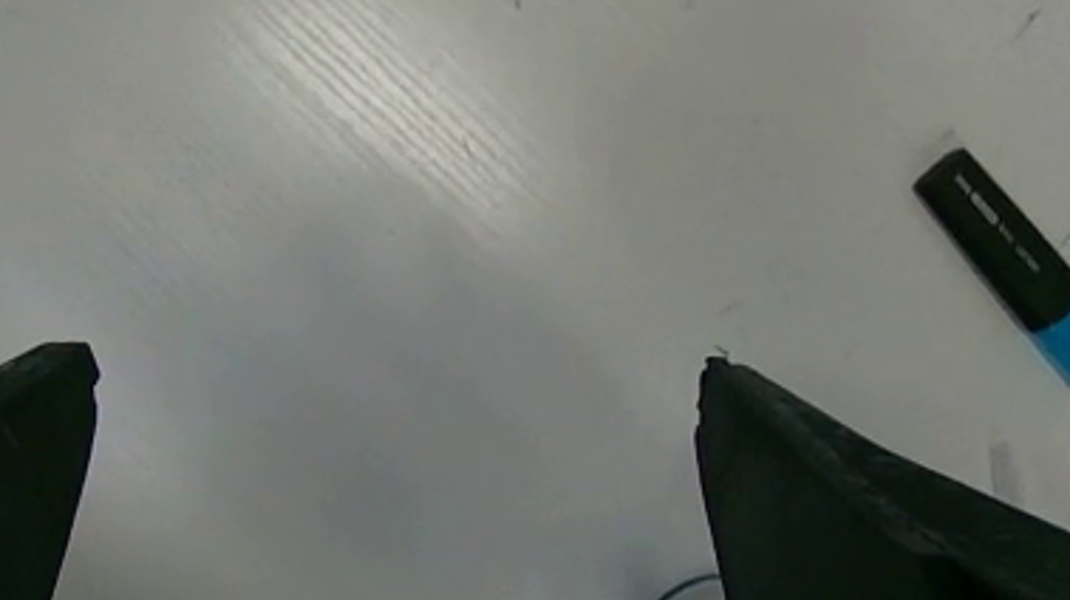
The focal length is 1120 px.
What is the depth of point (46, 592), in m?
0.135
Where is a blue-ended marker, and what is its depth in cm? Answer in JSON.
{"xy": [994, 236], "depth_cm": 41.5}
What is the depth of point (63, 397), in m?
0.139
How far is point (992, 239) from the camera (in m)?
0.416
